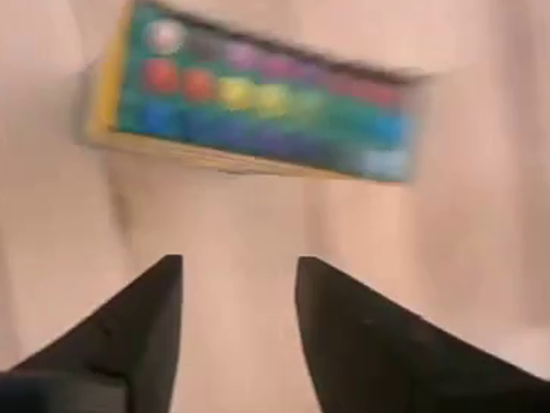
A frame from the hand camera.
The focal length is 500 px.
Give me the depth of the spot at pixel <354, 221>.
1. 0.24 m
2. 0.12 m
1
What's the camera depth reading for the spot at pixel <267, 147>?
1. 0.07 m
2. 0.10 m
2
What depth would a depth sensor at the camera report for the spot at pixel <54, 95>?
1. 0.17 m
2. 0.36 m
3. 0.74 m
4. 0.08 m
1
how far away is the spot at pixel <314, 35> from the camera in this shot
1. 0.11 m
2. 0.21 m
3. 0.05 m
2
